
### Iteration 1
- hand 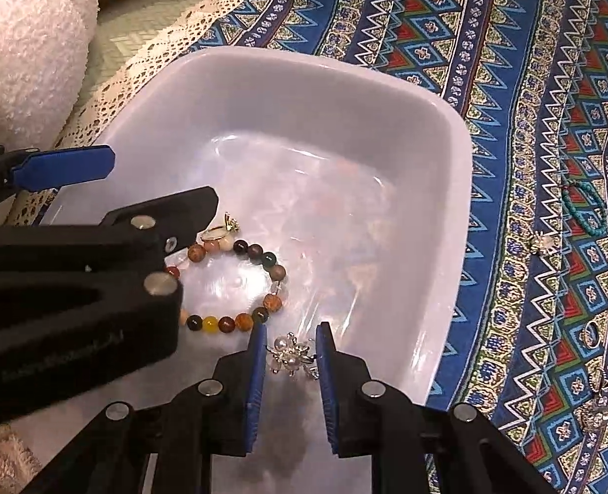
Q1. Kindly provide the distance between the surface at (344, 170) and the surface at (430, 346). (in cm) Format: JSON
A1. {"value_cm": 15.3}

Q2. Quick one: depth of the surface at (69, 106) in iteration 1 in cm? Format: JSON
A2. {"value_cm": 13.8}


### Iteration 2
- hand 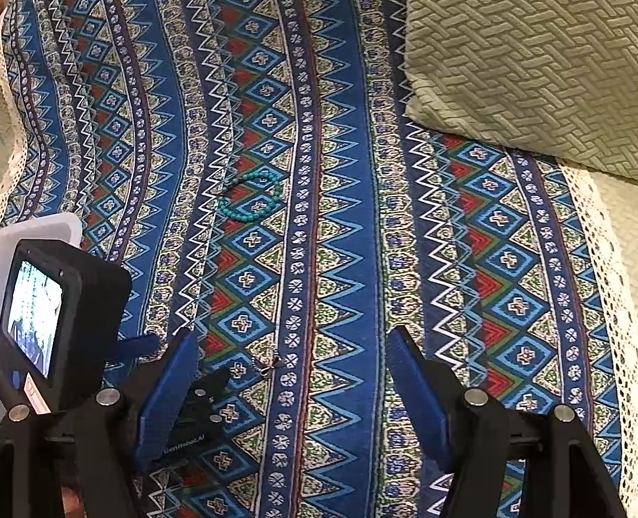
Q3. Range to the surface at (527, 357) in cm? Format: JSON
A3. {"value_cm": 19.5}

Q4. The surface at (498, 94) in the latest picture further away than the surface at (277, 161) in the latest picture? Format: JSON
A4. {"value": false}

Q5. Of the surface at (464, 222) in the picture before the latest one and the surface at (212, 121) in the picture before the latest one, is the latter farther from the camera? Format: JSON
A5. {"value": true}

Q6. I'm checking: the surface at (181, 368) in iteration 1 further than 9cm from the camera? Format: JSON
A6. {"value": true}

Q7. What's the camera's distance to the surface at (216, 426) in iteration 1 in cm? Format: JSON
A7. {"value_cm": 6.3}

